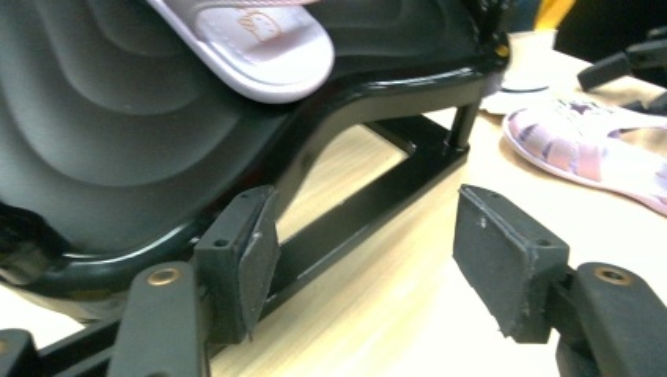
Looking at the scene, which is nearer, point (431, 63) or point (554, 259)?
point (554, 259)

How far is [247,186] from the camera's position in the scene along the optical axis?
0.405 ft

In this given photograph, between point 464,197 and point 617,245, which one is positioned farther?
point 617,245

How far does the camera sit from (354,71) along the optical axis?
0.536 ft

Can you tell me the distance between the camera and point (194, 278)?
0.213 ft

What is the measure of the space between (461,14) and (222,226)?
21.3cm

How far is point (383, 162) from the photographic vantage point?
28.1 cm

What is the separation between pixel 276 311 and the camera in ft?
0.659

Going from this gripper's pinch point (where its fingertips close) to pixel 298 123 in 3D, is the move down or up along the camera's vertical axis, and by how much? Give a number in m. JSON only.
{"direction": "up", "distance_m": 0.035}

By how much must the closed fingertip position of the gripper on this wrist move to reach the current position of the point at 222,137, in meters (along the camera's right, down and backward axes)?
(-0.056, -0.029, -0.028)

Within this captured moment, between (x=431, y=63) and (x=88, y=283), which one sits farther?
(x=431, y=63)

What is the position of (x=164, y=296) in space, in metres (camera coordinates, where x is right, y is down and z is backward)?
(-0.030, 0.019, -0.060)

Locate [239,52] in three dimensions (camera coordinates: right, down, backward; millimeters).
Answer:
(-39, -56, -140)

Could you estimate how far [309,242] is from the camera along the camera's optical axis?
218mm

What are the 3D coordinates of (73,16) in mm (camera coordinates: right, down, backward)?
(-113, -75, -147)

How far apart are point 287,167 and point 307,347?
0.365 feet

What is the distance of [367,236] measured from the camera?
23.1 centimetres

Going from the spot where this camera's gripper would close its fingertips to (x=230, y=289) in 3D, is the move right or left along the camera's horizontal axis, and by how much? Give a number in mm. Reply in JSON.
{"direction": "left", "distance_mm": 31}

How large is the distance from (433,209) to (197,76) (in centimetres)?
17.8

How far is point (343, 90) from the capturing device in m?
0.154

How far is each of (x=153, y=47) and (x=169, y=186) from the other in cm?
6.8

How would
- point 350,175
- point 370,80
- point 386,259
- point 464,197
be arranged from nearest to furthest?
point 464,197
point 370,80
point 386,259
point 350,175

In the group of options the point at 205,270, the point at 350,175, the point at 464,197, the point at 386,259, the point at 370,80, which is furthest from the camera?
the point at 350,175

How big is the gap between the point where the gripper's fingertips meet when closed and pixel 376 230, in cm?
12.6

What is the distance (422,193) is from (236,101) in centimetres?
15.7

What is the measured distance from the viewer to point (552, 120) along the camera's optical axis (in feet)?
0.841

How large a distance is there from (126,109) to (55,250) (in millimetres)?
63
